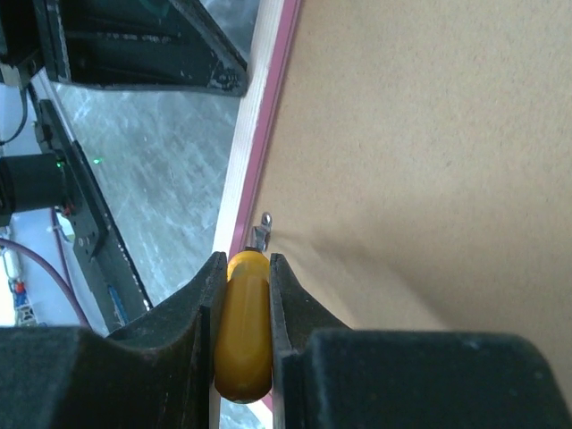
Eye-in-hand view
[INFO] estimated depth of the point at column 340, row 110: 17.0 centimetres
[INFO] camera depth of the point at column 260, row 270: 12.1 centimetres
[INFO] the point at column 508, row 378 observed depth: 3.3 centimetres
